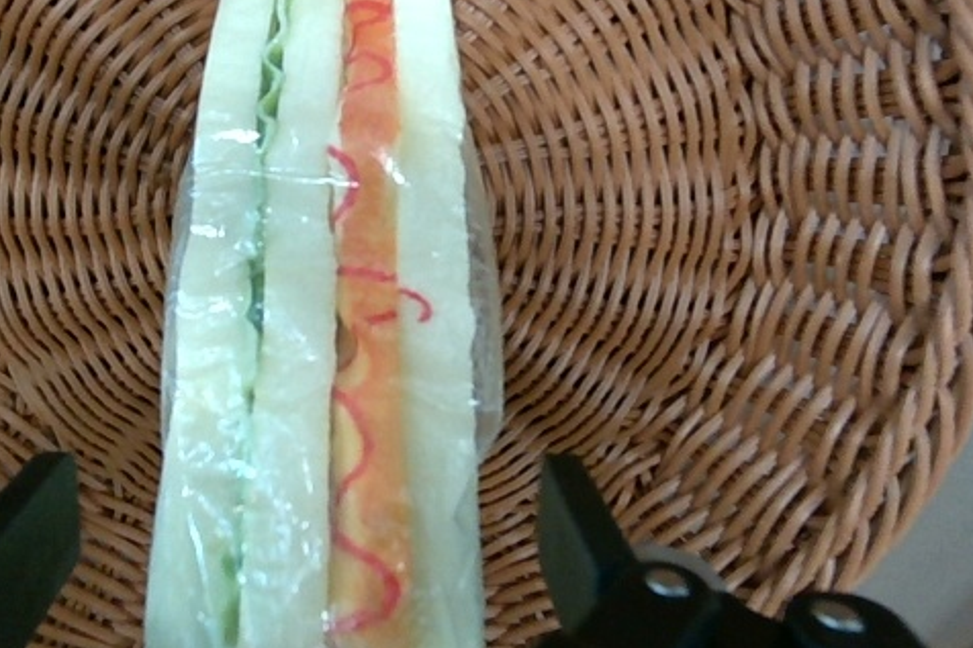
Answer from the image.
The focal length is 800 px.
How far ahead of your fingertips is the round reddish-brown wicker basket at (696, 121), counting only the way the gripper faces? Give it in centimetres.
~4.3 centimetres
Move the end effector until it points at the sandwich at (328, 326) — how far in each direction, sideways and vertical? Give it in centimetres.
0.5 centimetres to the right / 4.0 centimetres up
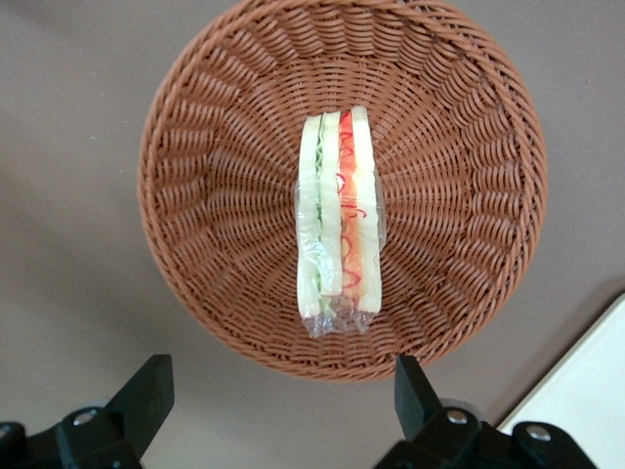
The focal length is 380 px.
How far ahead of your fingertips is the sandwich at (337, 227), counting only the way the gripper faces? Give it in centimetres.
~7.3 centimetres
Move the end effector until it points at the sandwich at (337, 227) — how far in each direction, sideways and vertical? Give it in centimetres.
2.6 centimetres to the right / 4.8 centimetres up
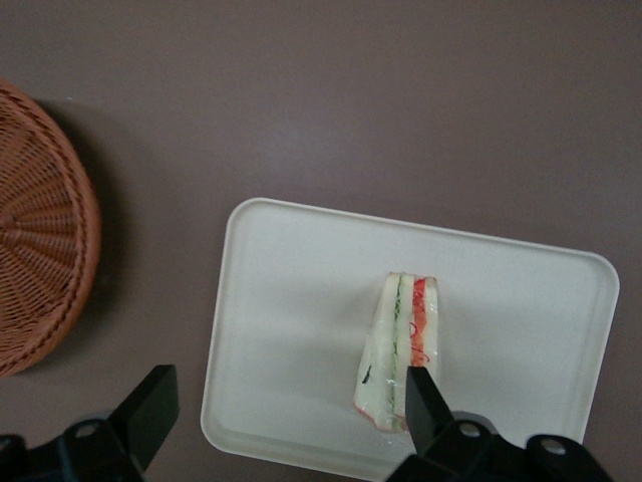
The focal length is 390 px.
How far ahead of your fingertips is the tray at (291, 302), counting only the way the gripper faces? Give it in centimetres.
~22.5 centimetres
